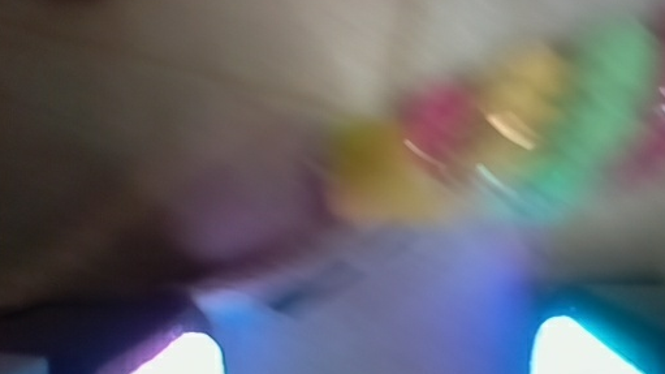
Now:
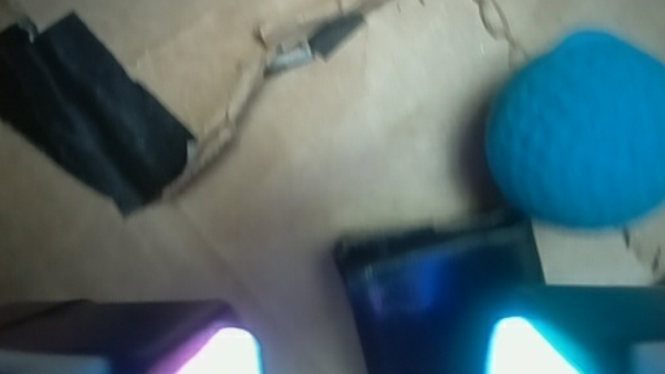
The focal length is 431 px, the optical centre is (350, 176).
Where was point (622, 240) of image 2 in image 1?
out of view
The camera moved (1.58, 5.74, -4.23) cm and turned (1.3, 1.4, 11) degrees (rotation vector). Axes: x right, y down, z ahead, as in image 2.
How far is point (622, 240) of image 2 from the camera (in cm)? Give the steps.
In image 1: out of view, so can't triangulate
Depth ≈ 10.8 cm
